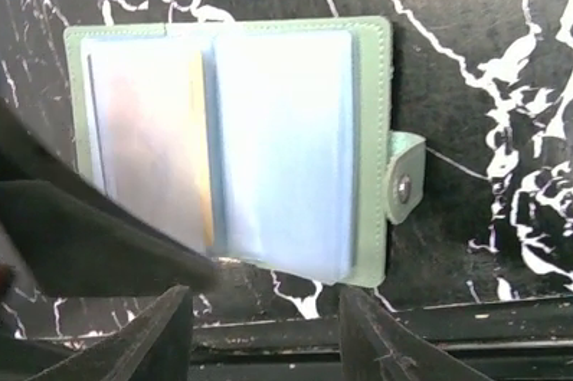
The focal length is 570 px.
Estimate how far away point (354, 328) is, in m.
0.123
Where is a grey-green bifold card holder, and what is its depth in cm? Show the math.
Position in the image: (242, 135)
Opposite edges: (243, 22), (250, 262)
Span in pixels = √((250 − 243)² + (262 − 22)²) = 240 px
True span ≈ 10.1 cm
Distance = focal length × true span ÷ span in pixels = 570 × 10.1 ÷ 240 = 24.0 cm
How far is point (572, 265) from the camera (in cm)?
20.3
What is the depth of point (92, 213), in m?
0.199
